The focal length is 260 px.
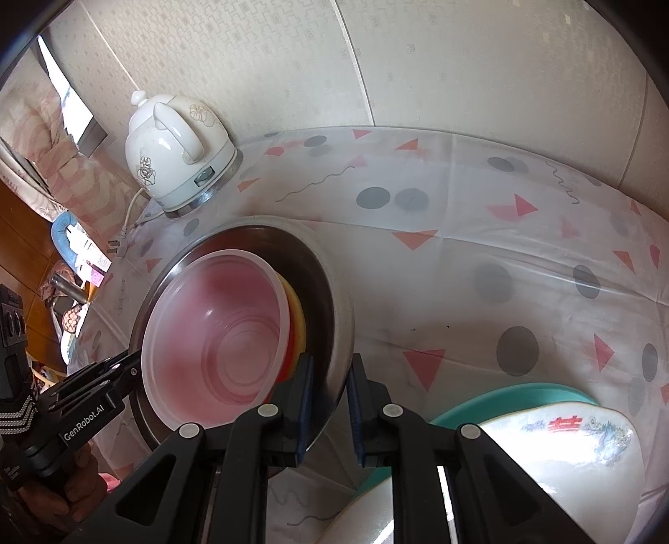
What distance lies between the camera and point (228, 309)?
0.180m

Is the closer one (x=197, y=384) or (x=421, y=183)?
(x=197, y=384)

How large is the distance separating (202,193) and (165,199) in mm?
58

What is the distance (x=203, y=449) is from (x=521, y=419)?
0.117m

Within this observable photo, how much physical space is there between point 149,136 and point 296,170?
0.647 ft

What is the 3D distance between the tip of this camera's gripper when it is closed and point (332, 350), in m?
0.018

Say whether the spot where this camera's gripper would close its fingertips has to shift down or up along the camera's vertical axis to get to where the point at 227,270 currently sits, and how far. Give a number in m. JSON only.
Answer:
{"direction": "up", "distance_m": 0.051}

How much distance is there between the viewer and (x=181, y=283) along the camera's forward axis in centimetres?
16.3

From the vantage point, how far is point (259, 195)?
0.269m

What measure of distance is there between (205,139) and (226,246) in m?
0.198

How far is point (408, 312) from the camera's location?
0.162 meters

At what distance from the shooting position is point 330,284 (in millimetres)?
132

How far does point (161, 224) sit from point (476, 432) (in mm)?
432

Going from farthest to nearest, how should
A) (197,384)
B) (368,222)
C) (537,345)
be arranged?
(368,222) → (197,384) → (537,345)

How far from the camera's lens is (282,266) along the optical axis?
161 millimetres

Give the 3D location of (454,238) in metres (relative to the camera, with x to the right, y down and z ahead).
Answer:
(0.095, -0.041, 0.177)

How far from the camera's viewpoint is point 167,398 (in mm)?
130

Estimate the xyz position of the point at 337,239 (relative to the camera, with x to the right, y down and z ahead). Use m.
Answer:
(0.006, -0.043, 0.207)

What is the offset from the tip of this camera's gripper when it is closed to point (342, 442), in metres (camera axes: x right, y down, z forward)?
(0.007, 0.054, 0.006)

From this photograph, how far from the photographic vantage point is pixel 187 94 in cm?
28.4

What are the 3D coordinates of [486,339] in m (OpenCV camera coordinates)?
(0.098, 0.029, 0.137)

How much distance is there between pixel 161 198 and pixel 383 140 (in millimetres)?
304

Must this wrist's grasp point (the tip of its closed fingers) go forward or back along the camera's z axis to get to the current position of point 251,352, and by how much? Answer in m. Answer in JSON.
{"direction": "forward", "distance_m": 0.046}

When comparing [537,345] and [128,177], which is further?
[128,177]

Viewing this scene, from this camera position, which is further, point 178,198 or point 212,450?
point 178,198

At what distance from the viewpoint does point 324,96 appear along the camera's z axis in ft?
0.879

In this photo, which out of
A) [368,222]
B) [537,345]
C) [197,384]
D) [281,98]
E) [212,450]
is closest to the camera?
[212,450]
